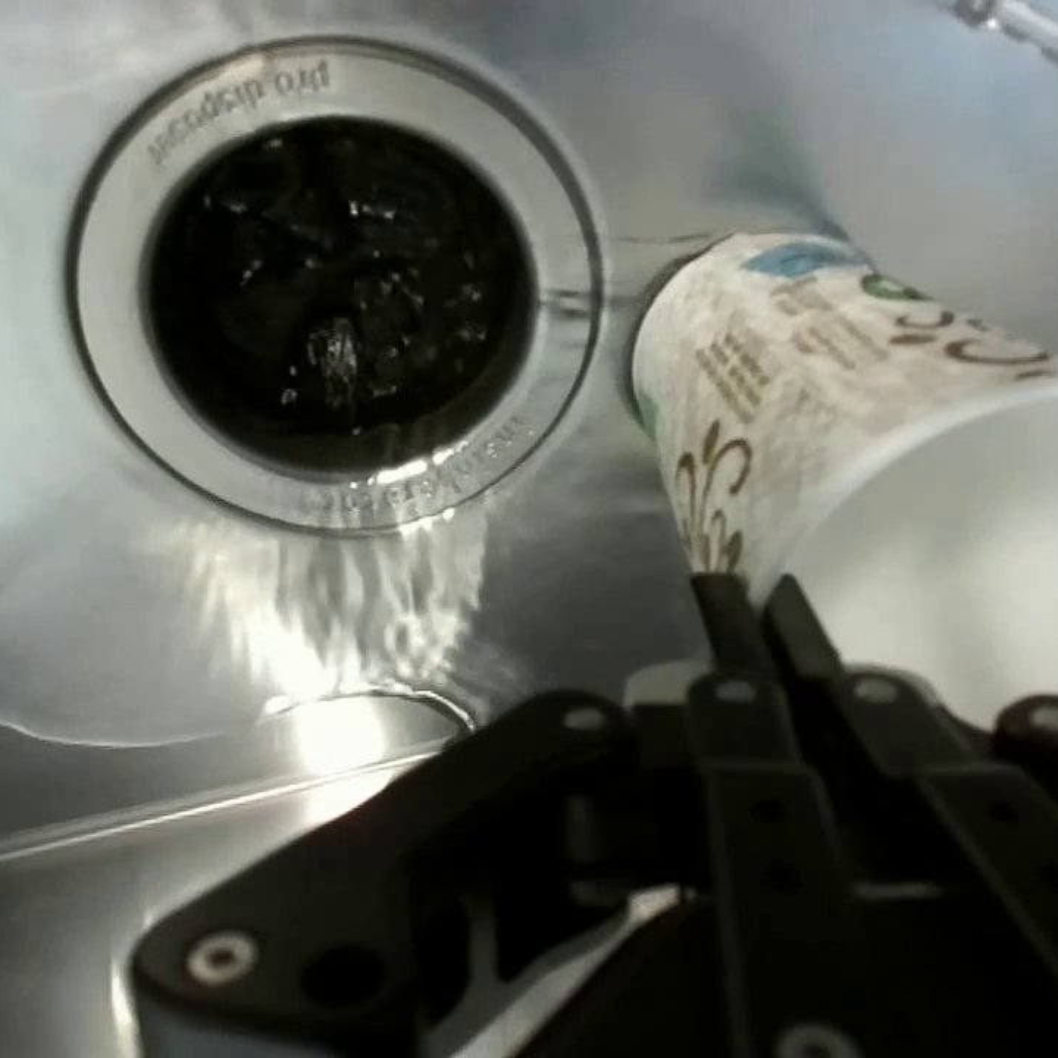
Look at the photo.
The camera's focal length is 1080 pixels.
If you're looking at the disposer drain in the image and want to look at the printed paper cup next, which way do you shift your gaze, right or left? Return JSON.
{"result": "right"}
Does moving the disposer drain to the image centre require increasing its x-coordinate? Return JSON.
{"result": "yes"}
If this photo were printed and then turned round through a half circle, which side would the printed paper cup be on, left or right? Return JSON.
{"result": "left"}
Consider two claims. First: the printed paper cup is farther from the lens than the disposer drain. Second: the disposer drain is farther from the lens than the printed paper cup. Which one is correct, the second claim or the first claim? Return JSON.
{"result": "the second claim"}
